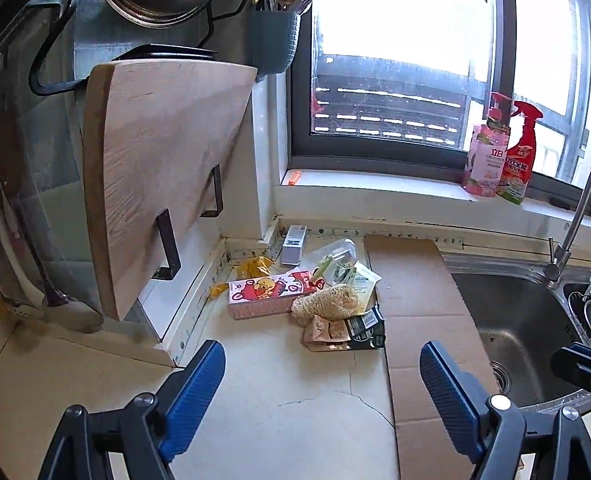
Q1. Tell me how far it is between the yellow wrapper at column 253, row 264 and pixel column 446, row 473. Write numbers in words.
A1. Sixteen inches.

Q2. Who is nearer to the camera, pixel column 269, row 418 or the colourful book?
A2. No colourful book in view.

Q3. What's the depth of the wooden cutting board in this frame? Write numbers in words.
A3. Nine inches.

